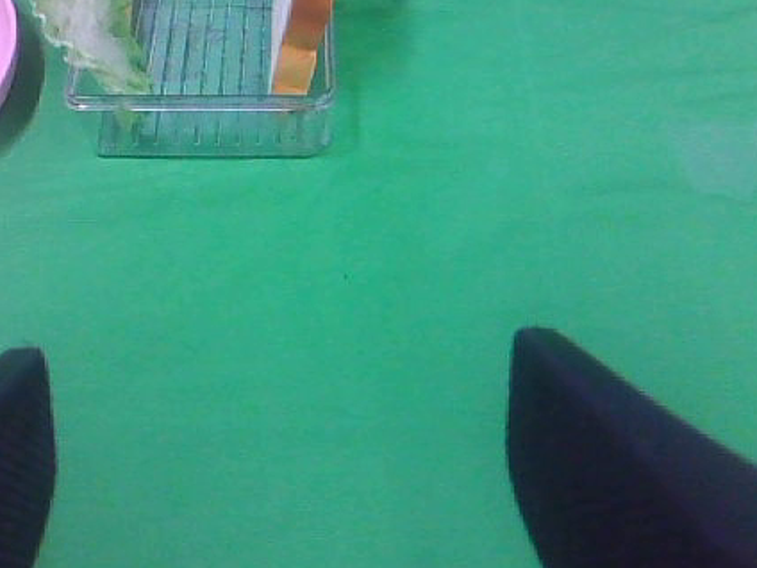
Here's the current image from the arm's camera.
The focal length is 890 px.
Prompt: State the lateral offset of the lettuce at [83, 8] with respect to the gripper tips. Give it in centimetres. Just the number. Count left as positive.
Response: 8.4

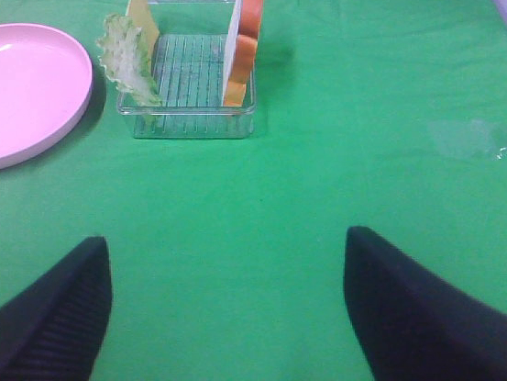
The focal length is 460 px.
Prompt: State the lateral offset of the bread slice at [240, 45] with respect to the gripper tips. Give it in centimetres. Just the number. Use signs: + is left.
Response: -2.5

